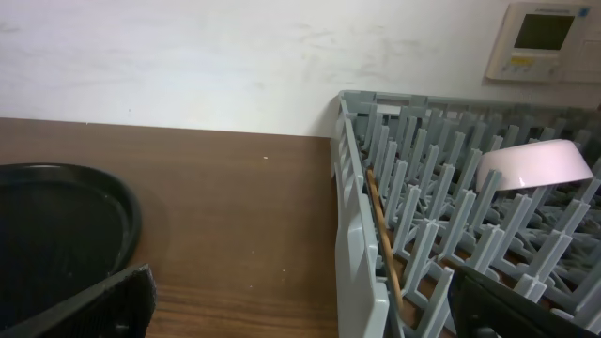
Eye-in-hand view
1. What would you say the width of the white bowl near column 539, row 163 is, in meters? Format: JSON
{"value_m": 0.048}
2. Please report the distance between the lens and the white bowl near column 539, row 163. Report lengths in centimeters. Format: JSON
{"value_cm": 33.2}
